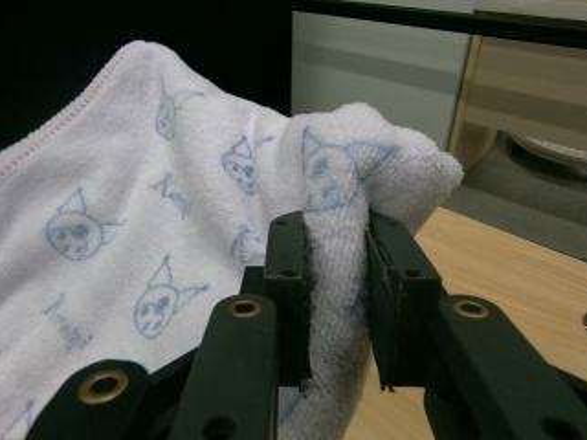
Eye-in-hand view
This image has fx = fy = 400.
Which is further off, pixel (43, 68) or the towel at (94, 230)?
pixel (43, 68)

Range to pixel (299, 292), in inches?
2.9in

What depth would a depth sensor at the camera report for pixel (112, 209), in inches?
5.5in

Which of these two is further from the camera: pixel (210, 39), pixel (340, 382)?
pixel (210, 39)

Checking: how far is pixel (43, 68) from the towel at (94, 230), in inches?
35.2in

